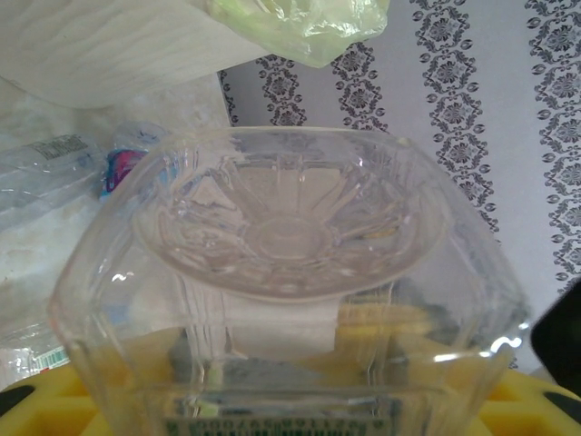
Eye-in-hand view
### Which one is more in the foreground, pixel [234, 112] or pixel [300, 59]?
Between pixel [234, 112] and pixel [300, 59], the lens is nearest to pixel [300, 59].

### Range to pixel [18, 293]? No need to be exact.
The camera depth at pixel [18, 293] is 29 cm.

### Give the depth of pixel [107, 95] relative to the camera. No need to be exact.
In camera coordinates, pixel [107, 95] has a depth of 34 cm.

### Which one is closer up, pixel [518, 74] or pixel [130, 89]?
Looking at pixel [518, 74] and pixel [130, 89], what sits nearer the lens is pixel [130, 89].

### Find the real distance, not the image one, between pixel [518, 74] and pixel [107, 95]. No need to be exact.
From pixel [518, 74] to pixel [107, 95] it is 52 cm.

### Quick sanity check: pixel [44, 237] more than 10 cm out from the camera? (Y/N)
Y.

